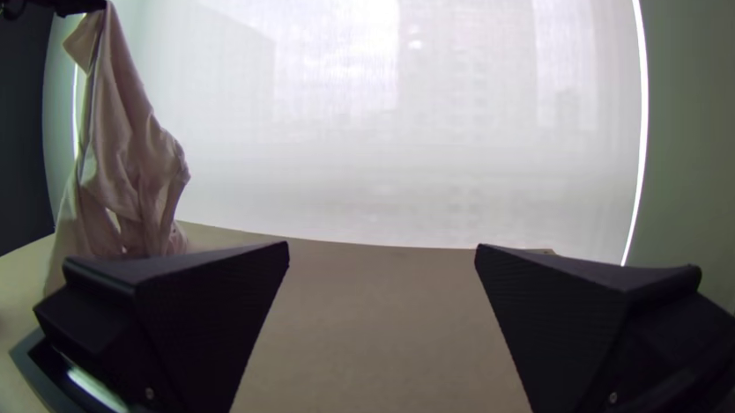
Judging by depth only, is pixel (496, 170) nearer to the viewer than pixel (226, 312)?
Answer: No.
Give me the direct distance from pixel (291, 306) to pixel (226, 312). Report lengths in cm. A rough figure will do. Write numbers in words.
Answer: Thirty-five centimetres.
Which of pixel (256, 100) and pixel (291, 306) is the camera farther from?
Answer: Pixel (256, 100).
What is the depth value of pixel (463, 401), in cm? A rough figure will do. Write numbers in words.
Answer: Twenty-three centimetres.
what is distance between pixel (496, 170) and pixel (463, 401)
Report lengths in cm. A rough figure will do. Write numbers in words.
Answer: Forty-five centimetres.
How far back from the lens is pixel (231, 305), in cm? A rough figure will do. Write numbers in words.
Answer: Seven centimetres.
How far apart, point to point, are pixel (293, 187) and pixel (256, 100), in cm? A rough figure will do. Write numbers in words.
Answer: Twenty-one centimetres.
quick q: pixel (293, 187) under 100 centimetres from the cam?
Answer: Yes.
